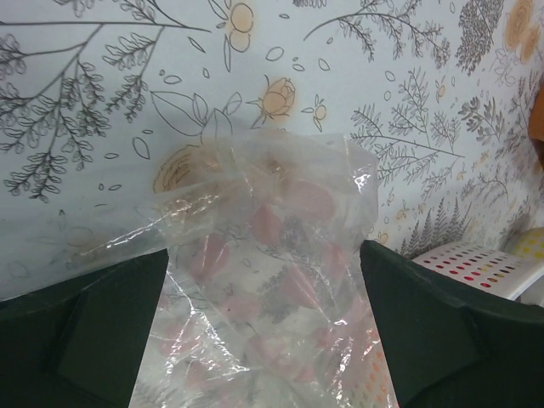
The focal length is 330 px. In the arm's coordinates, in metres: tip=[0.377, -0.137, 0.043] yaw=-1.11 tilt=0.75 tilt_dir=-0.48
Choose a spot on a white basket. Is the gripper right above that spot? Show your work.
White basket: at (501, 274)
Spot straight below the gripper: (228, 222)
Error right in the picture ≈ 0.194 m
Error up in the picture ≈ -0.077 m
Picture right, in the arm's axes = (cos(yaw), sin(yaw)) = (cos(-1.11), sin(-1.11)) = (0.445, -0.896)
Picture up, in the arm's axes = (-sin(yaw), cos(yaw)) = (0.896, 0.445)
Move = error right * picture right + error up * picture up = 0.194 * (0.445, -0.896) + (-0.077) * (0.896, 0.445) = (0.017, -0.208) m
Target = tip + move = (0.377, -0.137) + (0.017, -0.208) = (0.394, -0.345) m
Distance to move = sqrt(0.017^2 + (-0.208)^2) = 0.209 m
Lined up (within 0.02 m)? 0.209 >= 0.02, so no
